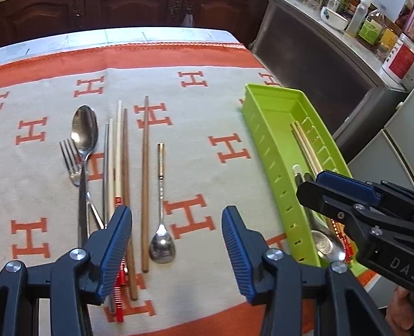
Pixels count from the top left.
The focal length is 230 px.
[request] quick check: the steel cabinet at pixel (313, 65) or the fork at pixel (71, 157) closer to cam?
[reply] The fork sits closer.
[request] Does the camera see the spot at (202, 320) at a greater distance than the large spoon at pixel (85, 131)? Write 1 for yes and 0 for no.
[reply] 0
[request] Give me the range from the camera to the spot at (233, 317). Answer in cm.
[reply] Looks like 19.0 centimetres.
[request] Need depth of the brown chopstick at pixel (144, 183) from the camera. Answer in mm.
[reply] Maybe 241 millimetres.
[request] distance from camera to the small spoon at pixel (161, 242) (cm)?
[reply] That's 21.2 centimetres.
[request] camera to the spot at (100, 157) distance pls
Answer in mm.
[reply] The spot at (100, 157) sits about 246 millimetres away.
